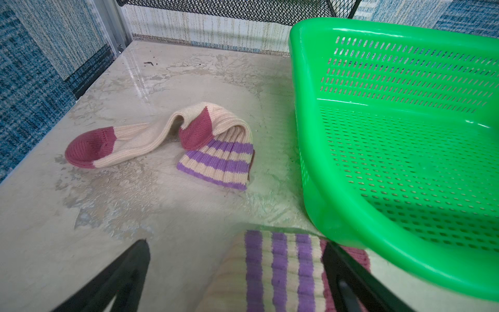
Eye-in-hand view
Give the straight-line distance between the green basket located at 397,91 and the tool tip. 30.8 centimetres
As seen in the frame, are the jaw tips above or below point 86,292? above
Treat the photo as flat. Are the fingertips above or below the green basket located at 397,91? below
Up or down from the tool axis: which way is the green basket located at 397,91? up
